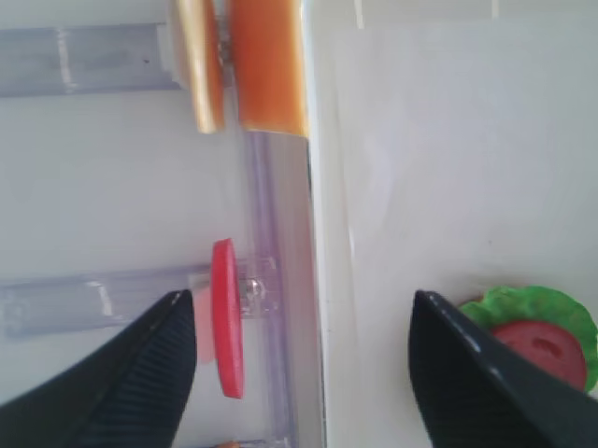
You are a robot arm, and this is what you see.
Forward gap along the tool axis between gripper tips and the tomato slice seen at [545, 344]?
12.7 cm.
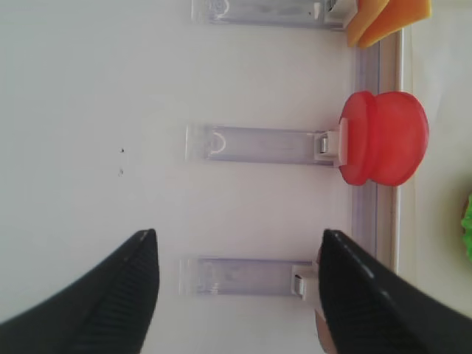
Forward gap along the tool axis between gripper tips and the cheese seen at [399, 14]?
22.3 cm.
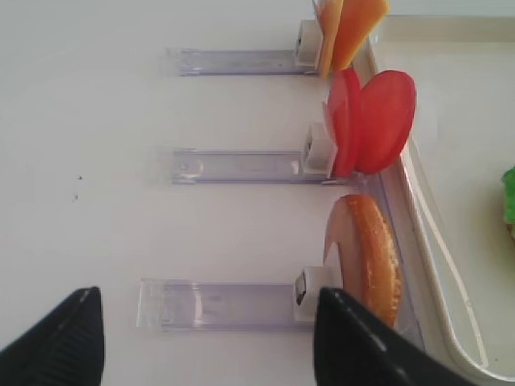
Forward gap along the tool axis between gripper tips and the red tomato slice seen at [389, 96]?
24.6 cm.
